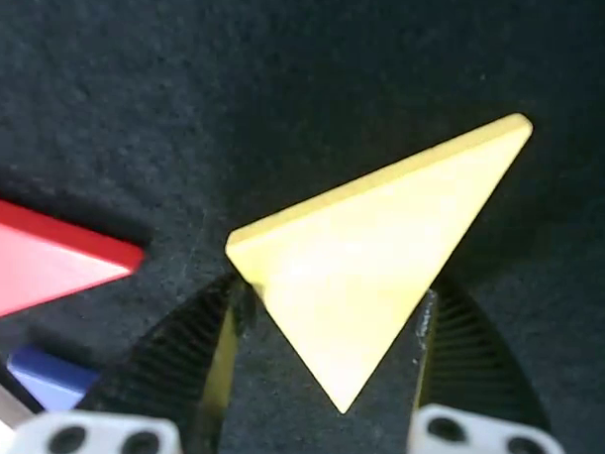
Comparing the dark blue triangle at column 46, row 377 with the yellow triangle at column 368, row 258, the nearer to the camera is the yellow triangle.
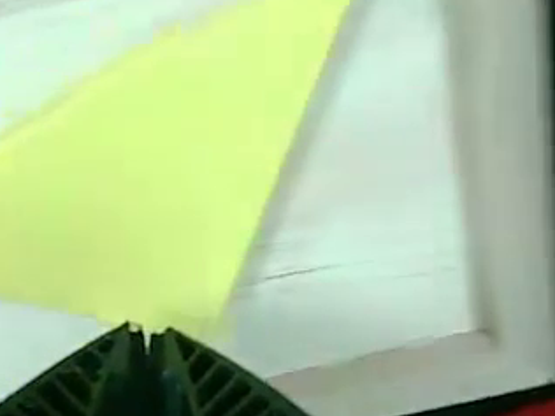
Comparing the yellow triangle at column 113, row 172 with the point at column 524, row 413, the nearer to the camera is the yellow triangle at column 113, row 172.
